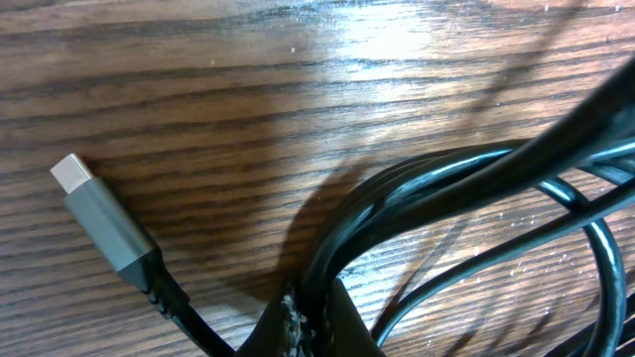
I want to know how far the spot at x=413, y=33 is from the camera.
around 8.2 centimeters

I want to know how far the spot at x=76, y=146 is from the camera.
around 7.3 centimeters

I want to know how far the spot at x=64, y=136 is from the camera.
around 7.2 centimeters

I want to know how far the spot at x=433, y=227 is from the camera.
around 10.1 centimeters

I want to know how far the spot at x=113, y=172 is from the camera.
around 7.7 centimeters

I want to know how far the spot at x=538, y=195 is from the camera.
around 10.6 centimeters

